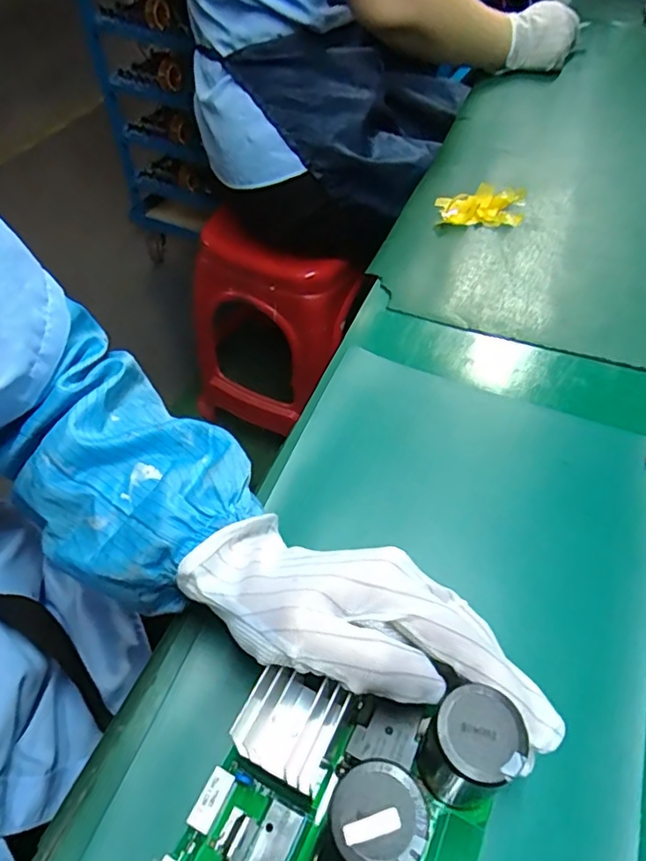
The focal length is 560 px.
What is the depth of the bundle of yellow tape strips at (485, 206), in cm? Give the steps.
Edge pixels: (434, 202), (523, 203)
True size ≈ 8.7 cm
Apparent size = sqrt((523 - 434)^2 + (203 - 202)^2) = 89 px
Depth = focal length * true size / apparent size = 560 * 8.7 / 89 = 54.7 cm
